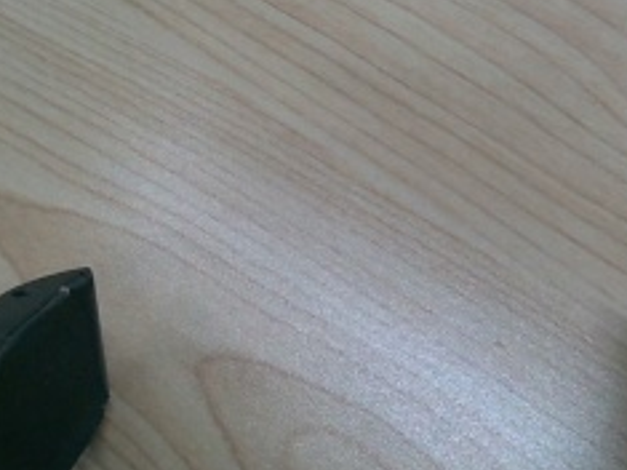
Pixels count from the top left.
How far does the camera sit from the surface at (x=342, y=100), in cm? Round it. approx. 13 cm
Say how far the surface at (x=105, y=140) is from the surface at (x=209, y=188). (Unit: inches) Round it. approx. 1 in
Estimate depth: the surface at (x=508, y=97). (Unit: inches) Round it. approx. 5 in
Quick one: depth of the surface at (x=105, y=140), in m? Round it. approx. 0.12 m
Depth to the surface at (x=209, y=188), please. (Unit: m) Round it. approx. 0.12 m
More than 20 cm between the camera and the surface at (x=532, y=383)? nope
